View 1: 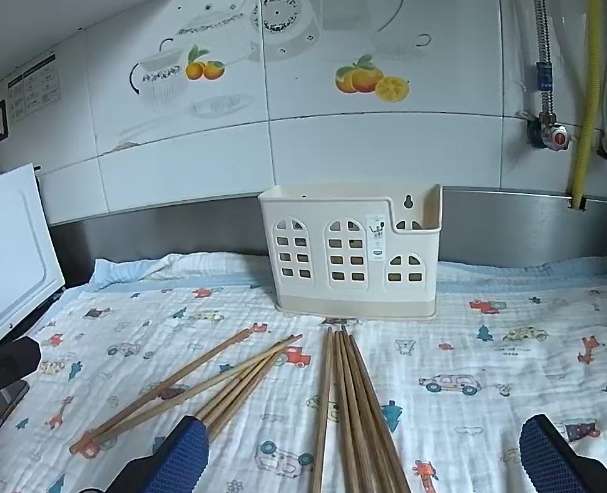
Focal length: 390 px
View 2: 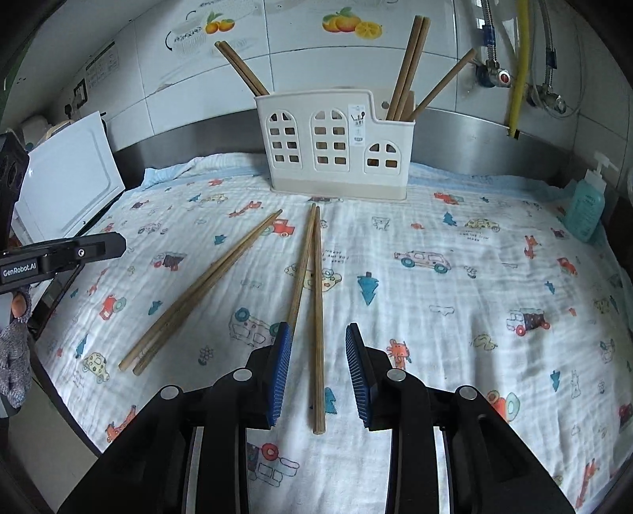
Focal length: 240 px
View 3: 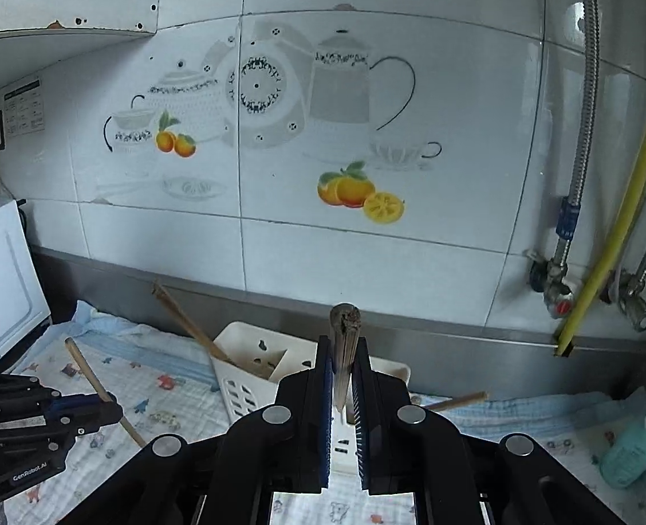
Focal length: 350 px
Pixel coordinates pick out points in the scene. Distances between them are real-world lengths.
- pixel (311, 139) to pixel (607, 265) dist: 38 centimeters
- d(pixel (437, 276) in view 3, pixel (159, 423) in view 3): 41 centimeters
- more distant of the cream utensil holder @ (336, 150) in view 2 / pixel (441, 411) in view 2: The cream utensil holder @ (336, 150) in view 2
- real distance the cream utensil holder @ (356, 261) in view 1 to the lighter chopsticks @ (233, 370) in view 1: 17 centimeters
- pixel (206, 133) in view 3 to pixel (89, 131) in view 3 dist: 23 centimeters
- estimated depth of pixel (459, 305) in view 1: 43 centimeters
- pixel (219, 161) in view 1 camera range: 58 centimeters
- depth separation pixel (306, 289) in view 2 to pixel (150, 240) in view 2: 8 centimeters
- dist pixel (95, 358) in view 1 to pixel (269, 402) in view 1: 25 centimeters
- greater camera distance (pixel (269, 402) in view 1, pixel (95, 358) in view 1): Pixel (95, 358) in view 1
